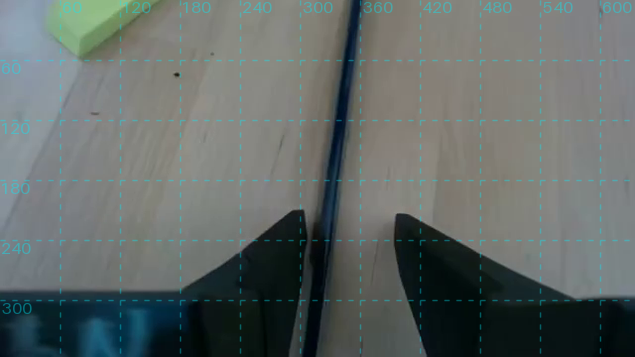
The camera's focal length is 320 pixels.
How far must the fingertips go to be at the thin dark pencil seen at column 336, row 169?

0.022 metres

